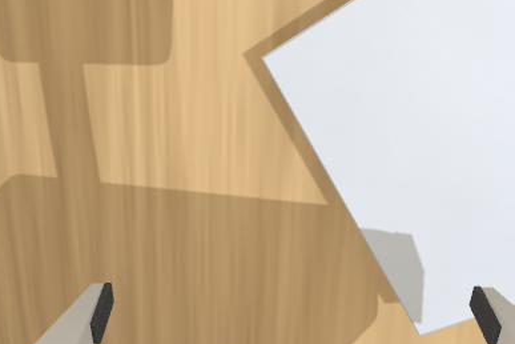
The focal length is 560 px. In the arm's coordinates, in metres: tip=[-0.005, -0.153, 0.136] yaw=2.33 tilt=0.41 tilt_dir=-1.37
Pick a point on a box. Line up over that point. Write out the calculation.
Box: at (514, 91)
Where the gripper would land: (350, 196)
Error right in the image ≈ 0.048 m
Error up in the image ≈ 0.046 m
Image right, in the arm's axes = (cos(yaw), sin(yaw)) = (cos(2.33), sin(2.33)) = (-0.688, 0.725)
Image up, in the arm's axes = (-sin(yaw), cos(yaw)) = (-0.725, -0.688)
Move = error right * image right + error up * image up = 0.048 * (-0.688, 0.725) + 0.046 * (-0.725, -0.688) = (-0.066, 0.003) m
Target = tip + move = (-0.005, -0.153) + (-0.066, 0.003) = (-0.071, -0.150) m
Distance to move = sqrt((-0.066)^2 + 0.003^2) = 0.066 m
Lined up before moving (within 0.02 m)? 0.066 >= 0.02, so no
